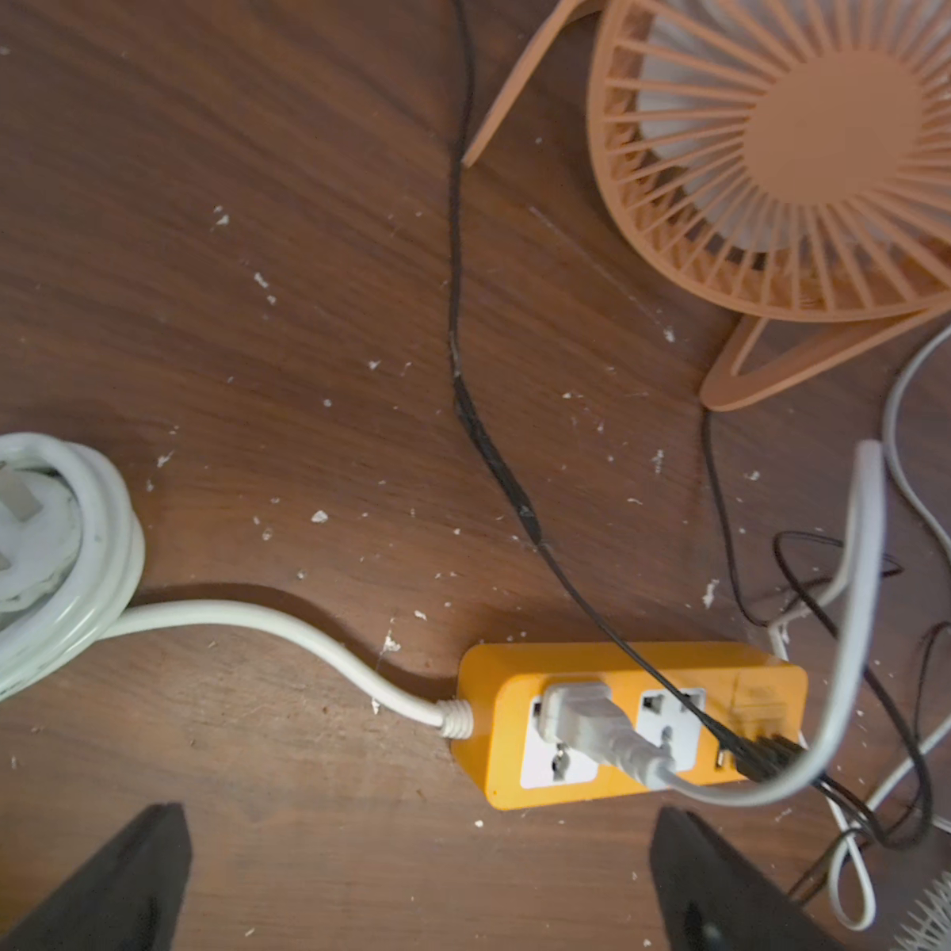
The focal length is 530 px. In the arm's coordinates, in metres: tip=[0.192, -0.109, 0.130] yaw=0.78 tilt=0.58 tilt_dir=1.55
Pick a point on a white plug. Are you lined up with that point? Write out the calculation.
White plug: pixel (582, 723)
Where the gripper would land: (292, 630)
Offset right in the image: about 0.087 m
Offset up in the image: about -0.027 m
Image right, in the arm's axes = (cos(yaw), sin(yaw)) = (cos(0.78), sin(0.78)) = (0.711, 0.703)
Image up, in the arm's axes = (-sin(yaw), cos(yaw)) = (-0.703, 0.711)
Move = offset right * image right + offset up * image up = 0.087 * (0.711, 0.703) + (-0.027) * (-0.703, 0.711) = (0.081, 0.042) m
Goal = tip + move = (0.192, -0.109) + (0.081, 0.042) = (0.273, -0.067) m
Distance to move = sqrt(0.081^2 + 0.042^2) = 0.091 m
Lined up (within 0.02 m)? 0.091 >= 0.02, so no
